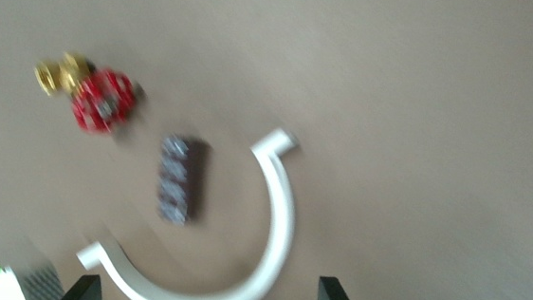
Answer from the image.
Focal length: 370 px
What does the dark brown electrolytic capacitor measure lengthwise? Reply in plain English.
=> Looks like 6.4 centimetres.
